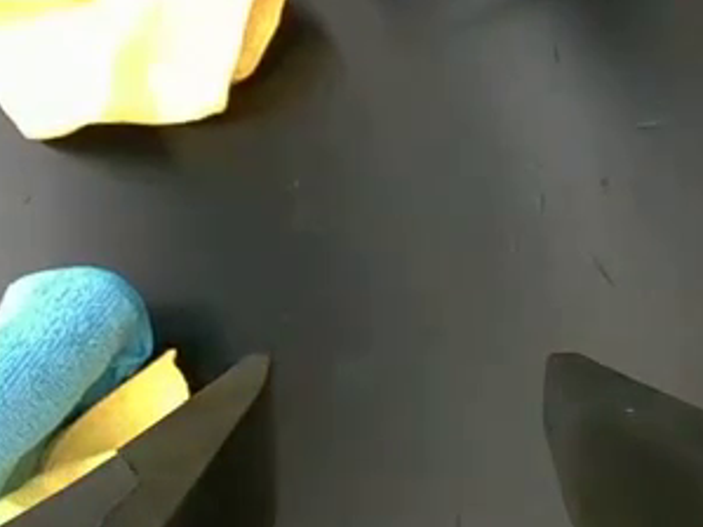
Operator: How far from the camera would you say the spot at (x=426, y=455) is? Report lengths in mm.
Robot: 244
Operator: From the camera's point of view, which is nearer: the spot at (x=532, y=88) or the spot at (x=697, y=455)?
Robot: spot at (x=697, y=455)
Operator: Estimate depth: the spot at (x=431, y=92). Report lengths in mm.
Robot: 281
